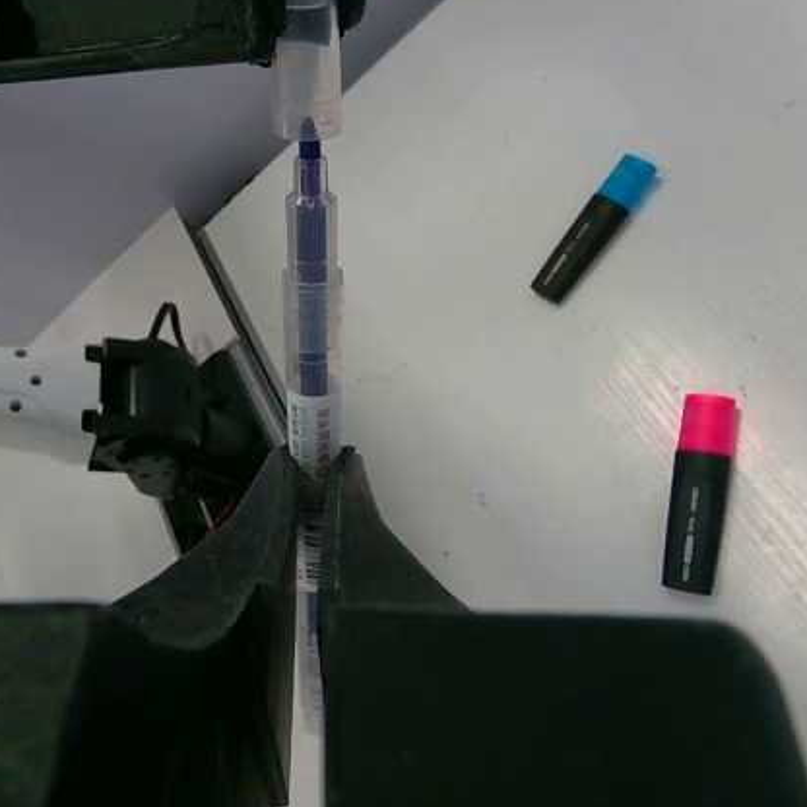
Q1. What is the true length of the pink-capped highlighter located at (710, 416), not its size in pixels in millimetres?
A1. 104 millimeters.

